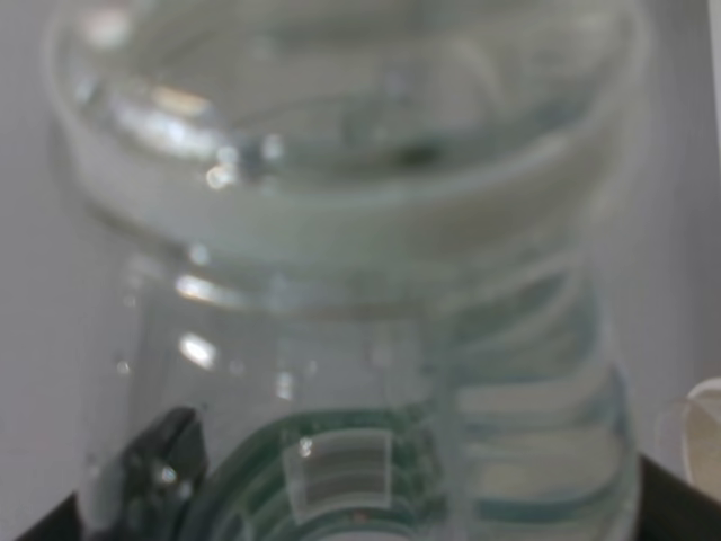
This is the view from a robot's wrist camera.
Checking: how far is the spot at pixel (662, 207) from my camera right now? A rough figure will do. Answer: The camera sees the spot at pixel (662, 207) at a depth of 36 cm.
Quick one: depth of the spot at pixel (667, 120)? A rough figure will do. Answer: Along the camera's viewing axis, the spot at pixel (667, 120) is 36 cm out.
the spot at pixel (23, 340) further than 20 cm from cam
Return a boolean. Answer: True
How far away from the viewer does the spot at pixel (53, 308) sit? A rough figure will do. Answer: Along the camera's viewing axis, the spot at pixel (53, 308) is 28 cm out.
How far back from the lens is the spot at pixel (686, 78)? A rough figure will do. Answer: The spot at pixel (686, 78) has a depth from the camera of 36 cm.
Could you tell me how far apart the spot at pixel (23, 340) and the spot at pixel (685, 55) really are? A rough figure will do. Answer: The spot at pixel (685, 55) lies at a distance from the spot at pixel (23, 340) of about 34 cm.
